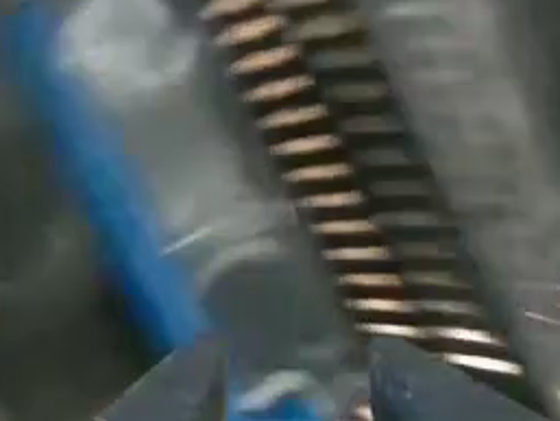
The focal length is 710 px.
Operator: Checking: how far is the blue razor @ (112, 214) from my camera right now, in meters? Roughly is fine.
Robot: 0.16 meters
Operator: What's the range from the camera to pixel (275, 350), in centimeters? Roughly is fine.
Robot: 18 centimeters
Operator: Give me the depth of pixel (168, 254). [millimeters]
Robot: 166 millimeters
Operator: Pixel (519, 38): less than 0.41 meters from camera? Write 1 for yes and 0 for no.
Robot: 1
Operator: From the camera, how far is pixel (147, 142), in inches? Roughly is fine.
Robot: 7 inches
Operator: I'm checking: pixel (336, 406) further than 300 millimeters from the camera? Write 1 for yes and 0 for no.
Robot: 0
